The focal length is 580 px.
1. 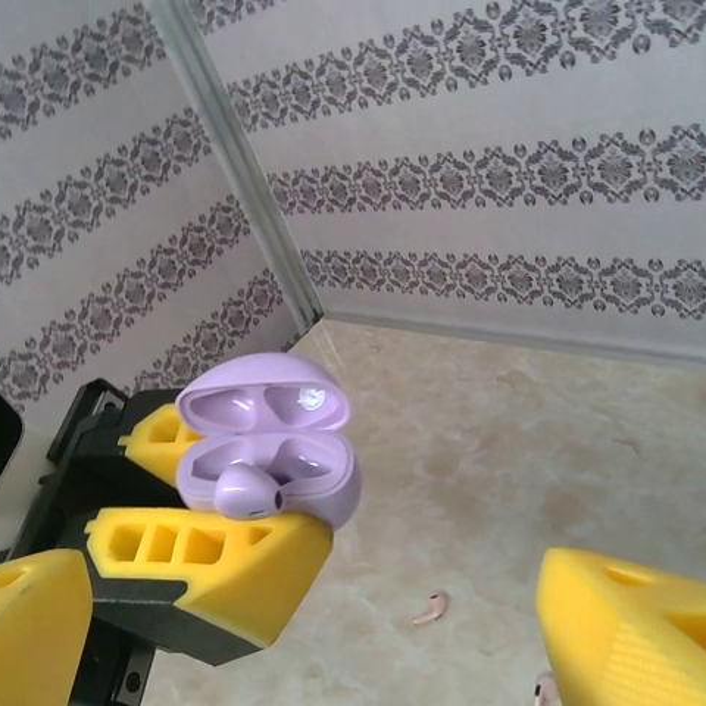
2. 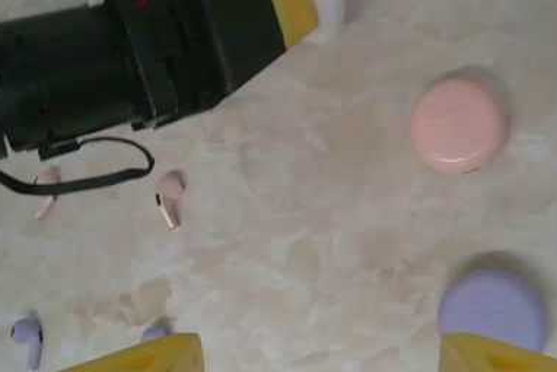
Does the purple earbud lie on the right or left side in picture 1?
left
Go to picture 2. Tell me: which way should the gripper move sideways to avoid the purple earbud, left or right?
right
